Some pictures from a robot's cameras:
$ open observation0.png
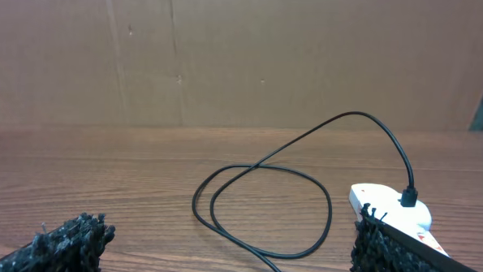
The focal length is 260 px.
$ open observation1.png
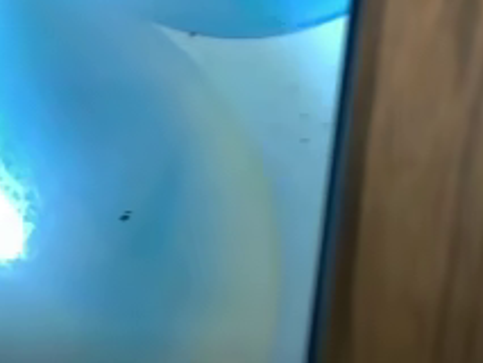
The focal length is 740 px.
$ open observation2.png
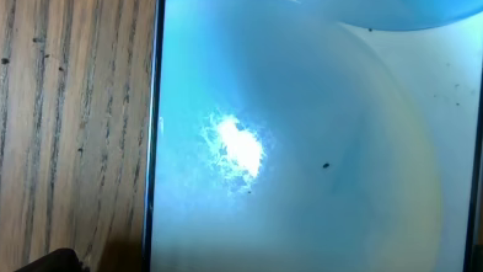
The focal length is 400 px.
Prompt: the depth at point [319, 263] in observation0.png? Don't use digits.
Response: Thirty centimetres

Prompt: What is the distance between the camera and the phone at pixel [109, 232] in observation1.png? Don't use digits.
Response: Twelve centimetres

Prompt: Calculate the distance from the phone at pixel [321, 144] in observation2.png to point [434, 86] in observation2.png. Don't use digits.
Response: Three centimetres

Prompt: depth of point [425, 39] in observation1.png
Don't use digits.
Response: Fourteen centimetres

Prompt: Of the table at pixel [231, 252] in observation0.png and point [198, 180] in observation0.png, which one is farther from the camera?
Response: Point [198, 180] in observation0.png

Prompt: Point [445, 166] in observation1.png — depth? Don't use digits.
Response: Fourteen centimetres

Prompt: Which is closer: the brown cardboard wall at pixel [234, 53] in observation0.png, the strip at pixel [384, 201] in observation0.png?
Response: The strip

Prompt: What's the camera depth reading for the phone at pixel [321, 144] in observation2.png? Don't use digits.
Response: Nine centimetres

